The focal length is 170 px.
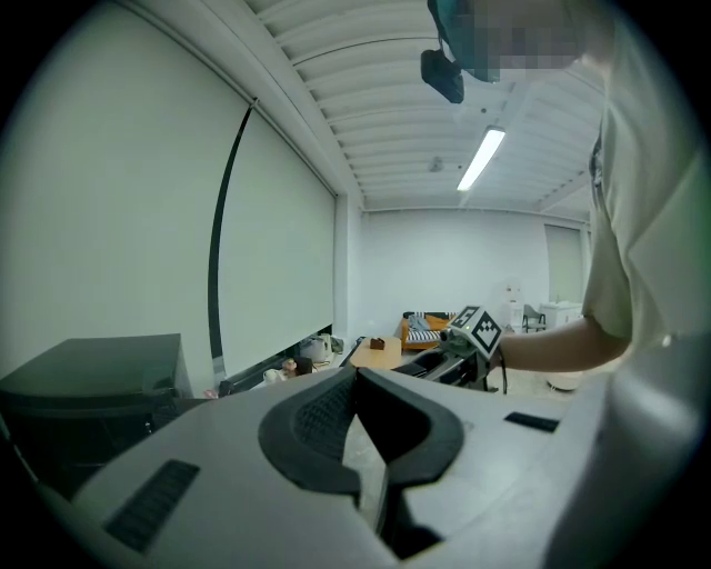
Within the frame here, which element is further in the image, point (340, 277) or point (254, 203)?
point (340, 277)

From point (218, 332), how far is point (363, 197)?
3.25m

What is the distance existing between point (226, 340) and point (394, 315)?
2943 millimetres

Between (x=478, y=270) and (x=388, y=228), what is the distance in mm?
2038

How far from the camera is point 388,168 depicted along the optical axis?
2.20 meters

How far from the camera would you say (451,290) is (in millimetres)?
3054

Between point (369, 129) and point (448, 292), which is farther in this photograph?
point (448, 292)

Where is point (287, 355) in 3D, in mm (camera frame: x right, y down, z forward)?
(-690, 731, 1604)

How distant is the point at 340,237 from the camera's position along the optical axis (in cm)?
246.8

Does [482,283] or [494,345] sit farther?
[482,283]

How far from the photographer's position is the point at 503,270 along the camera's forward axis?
2.79 meters

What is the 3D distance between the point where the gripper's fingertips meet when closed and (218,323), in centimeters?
106.7

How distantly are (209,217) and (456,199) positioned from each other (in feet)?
12.37

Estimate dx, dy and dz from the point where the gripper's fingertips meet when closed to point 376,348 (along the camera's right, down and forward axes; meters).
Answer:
(0.256, 0.697, 1.788)

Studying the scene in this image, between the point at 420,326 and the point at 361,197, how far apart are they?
2.65 meters

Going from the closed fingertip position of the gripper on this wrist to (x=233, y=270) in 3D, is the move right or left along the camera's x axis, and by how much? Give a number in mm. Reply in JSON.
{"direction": "left", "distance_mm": 751}

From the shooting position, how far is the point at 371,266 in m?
3.39

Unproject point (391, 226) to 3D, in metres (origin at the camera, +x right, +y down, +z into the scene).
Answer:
(0.782, -1.215, 3.309)

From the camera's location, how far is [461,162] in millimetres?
1831

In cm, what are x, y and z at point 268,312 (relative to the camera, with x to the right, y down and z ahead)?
(-65.9, 21.6, 120.7)

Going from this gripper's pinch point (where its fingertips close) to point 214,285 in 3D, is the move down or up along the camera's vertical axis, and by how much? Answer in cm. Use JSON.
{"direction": "up", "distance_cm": 5.3}

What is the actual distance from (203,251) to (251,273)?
1.174 ft

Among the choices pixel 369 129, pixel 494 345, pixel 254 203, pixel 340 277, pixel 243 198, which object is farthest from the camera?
pixel 340 277

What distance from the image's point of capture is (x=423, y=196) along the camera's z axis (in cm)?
297.3

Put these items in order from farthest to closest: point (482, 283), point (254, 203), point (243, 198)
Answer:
1. point (482, 283)
2. point (254, 203)
3. point (243, 198)

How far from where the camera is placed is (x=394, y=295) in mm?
3297

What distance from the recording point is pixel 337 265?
97.63 inches
